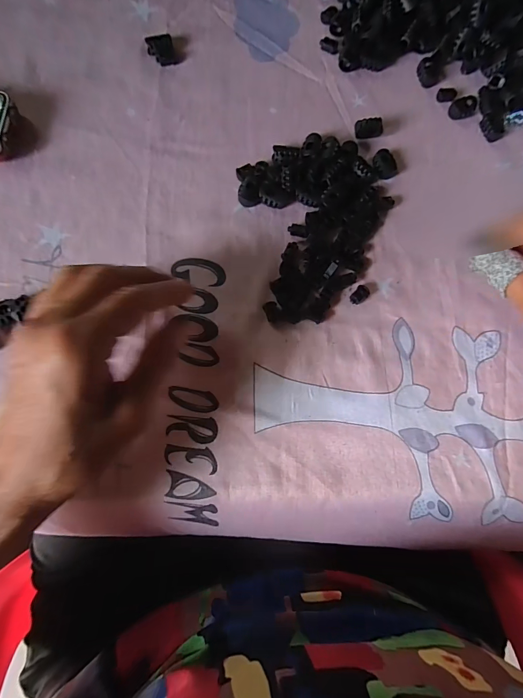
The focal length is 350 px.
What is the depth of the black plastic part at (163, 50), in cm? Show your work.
Edge pixels: (158, 35), (166, 66)
Actual span ≈ 2.7 cm
Span in the image = √((166 − 158)² + (66 − 35)²) = 32 px
Distance from the camera = focal length × actual span ÷ span in the image = 350 × 2.7 ÷ 32 = 29.5 cm
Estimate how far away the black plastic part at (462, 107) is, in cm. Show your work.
Edge pixels: (448, 108), (477, 108)
Actual span ≈ 2.5 cm
Span in the image = 477 − 448 = 29 px
Distance from the camera = focal length × actual span ÷ span in the image = 350 × 2.5 ÷ 29 = 30.2 cm
